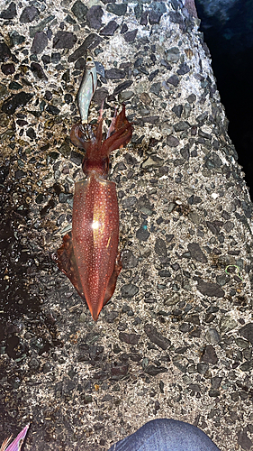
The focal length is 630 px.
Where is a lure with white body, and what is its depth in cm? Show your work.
Position in the image: (87, 89)
Edge pixels: (82, 123), (91, 57)
Span in the image = sqrt((91 - 82)**2 + (123 - 57)**2) = 67 px
True span ~ 10.2 cm
Depth = focal length * true span / span in the image = 630 * 10.2 / 67 = 95.9 cm
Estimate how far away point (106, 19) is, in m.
0.970
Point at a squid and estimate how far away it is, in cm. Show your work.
Position in the image: (94, 214)
Edge pixels: (94, 320), (102, 109)
Span in the image = sqrt((102 - 94)**2 + (320 - 109)**2) = 211 px
True span ~ 31.4 cm
Depth = focal length * true span / span in the image = 630 * 31.4 / 211 = 93.8 cm
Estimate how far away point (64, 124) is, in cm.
97.7
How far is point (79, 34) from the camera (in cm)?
97.1
